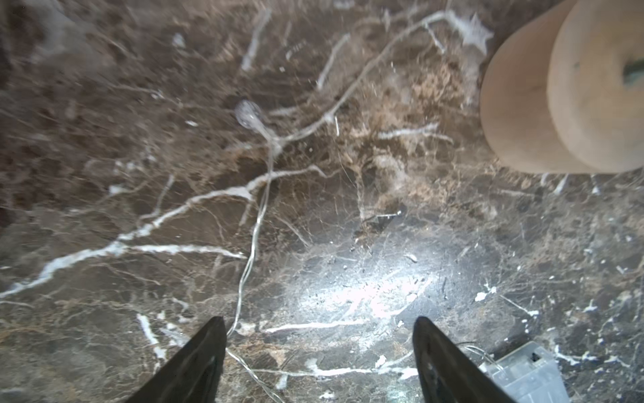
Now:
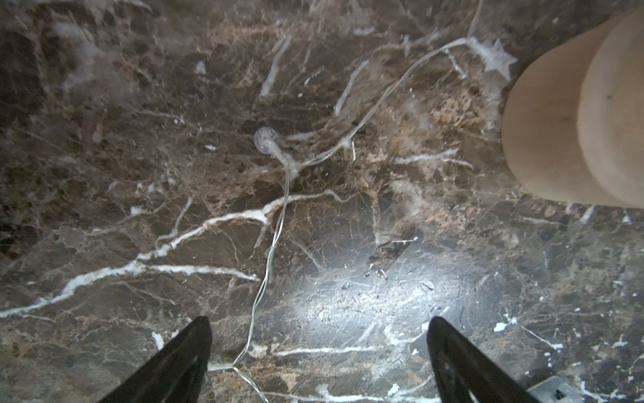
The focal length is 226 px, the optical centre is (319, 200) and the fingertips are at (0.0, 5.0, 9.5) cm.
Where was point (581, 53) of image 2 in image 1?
[551, 24]
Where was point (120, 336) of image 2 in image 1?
[104, 319]
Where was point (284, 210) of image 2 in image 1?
[268, 187]
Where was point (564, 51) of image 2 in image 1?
[536, 24]
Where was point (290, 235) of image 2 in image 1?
[275, 212]
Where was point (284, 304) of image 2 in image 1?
[271, 281]
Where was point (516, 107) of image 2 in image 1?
[493, 81]
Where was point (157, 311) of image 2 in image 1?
[141, 293]
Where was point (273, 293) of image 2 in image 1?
[260, 270]
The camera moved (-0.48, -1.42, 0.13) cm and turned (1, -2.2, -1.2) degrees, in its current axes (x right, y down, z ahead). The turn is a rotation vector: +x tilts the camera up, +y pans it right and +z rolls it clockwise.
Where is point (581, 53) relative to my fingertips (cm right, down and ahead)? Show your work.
In image 1: (551, 24)
Lens distortion: small
With the camera's turn undone = (551, 24) rotated by (-1, 2.2, 1.2) degrees = (570, 28)
Parallax in y = 28 - 53 = -25 px
Pixels from centre = 28 - 200 = -172 px
Depth = (focal length * move down - pixels from centre * move ahead) / parallax = (226 * (-1.42) - (-172) * 0.13) / (-25) = (-320.92 - (-22.36)) / (-25) = -298.56 / (-25) = 11.9 cm
Right of the camera ~ 13.9 cm
Down from the camera ~ -7.3 cm
From the fingertips = (right, down, depth) - fingertips = (13.9, -7.3, 11.9) - (0.0, 5.0, 9.5) = (13.9, -12.3, 2.4) cm
Between the fingers? no
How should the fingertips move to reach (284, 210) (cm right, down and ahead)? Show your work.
In image 1: (268, 187)
Lens distortion: small
With the camera's turn undone = (268, 187) rotated by (-1, 2.2, 1.2) degrees = (277, 190)
Parallax in y = 190 - 210 = -20 px
Pixels from centre = 190 - 200 = -10 px
Depth = (focal length * move down - pixels from centre * move ahead) / parallax = (226 * (-1.42) - (-10) * 0.13) / (-20) = (-320.92 - (-1.3)) / (-20) = -319.62 / (-20) = 16.0 cm
Right of the camera = (x - centre x) * depth / focal length = (284 - 319) * 16.0 / 226 = -2.5 cm
Down from the camera = (y - centre y) * depth / focal length = (210 - 200) * 16.0 / 226 = 0.7 cm
From the fingertips = (right, down, depth) - fingertips = (-2.5, 0.7, 16.0) - (0.0, 5.0, 9.5) = (-2.5, -4.3, 6.5) cm
Between the fingers? no
